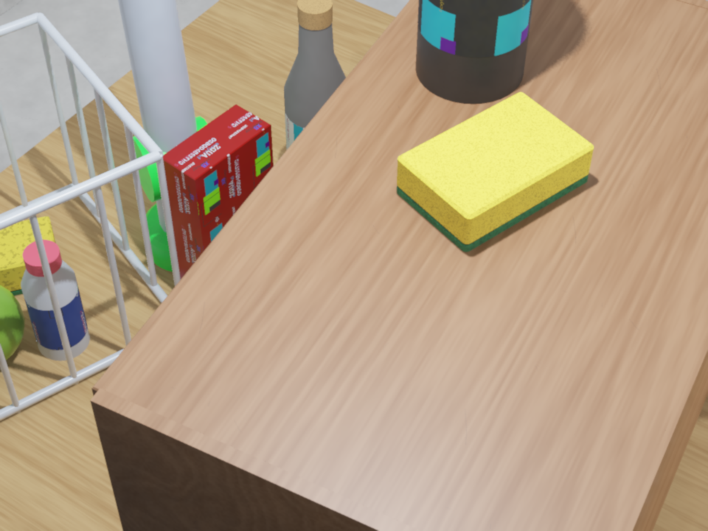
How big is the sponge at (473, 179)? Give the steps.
Actual span ≈ 11.0 cm
Edges: (419, 212), (566, 125)
Span in the image = √((566 - 419)² + (212 - 125)²) = 171 px
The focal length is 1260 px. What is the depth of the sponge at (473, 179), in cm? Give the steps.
Depth = focal length · actual span / span in the image = 1260 · 11.0 / 171 = 81.1 cm
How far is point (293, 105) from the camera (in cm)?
112.8
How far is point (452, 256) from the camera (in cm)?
76.4
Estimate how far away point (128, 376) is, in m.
0.70
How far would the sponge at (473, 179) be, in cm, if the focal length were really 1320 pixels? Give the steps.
Depth = focal length · actual span / span in the image = 1320 · 11.0 / 171 = 84.9 cm
